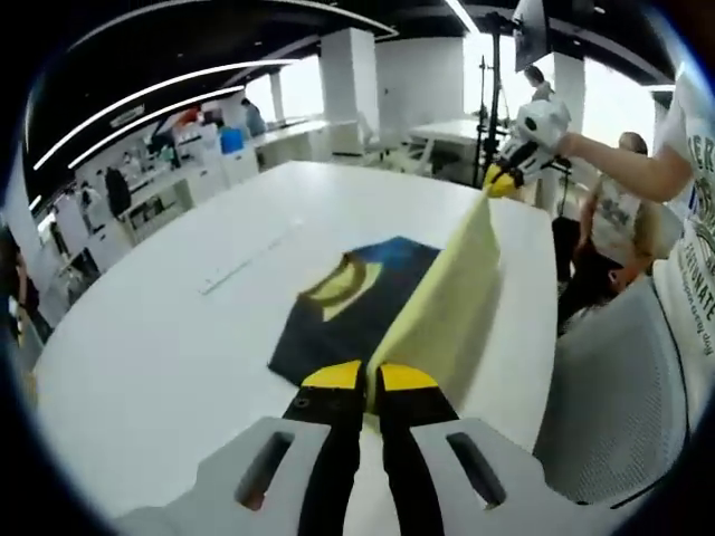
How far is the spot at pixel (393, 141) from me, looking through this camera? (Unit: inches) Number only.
154.6
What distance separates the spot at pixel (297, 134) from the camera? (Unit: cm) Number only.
236.3
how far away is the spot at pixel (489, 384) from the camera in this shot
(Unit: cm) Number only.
23.5
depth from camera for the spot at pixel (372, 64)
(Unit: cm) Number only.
315.9
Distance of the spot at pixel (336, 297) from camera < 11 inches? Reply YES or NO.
NO.
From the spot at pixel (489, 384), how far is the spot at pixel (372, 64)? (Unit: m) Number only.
4.791
